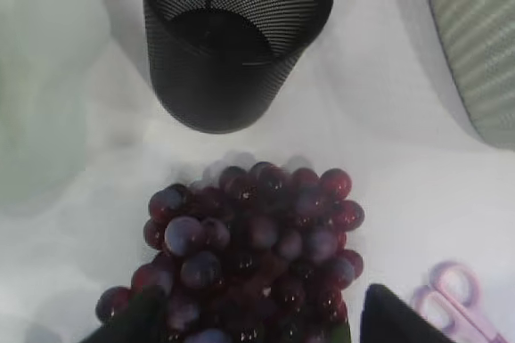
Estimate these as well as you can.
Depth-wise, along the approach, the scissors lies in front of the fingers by 13.5 centimetres.
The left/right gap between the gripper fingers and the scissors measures 13.3 centimetres to the right.
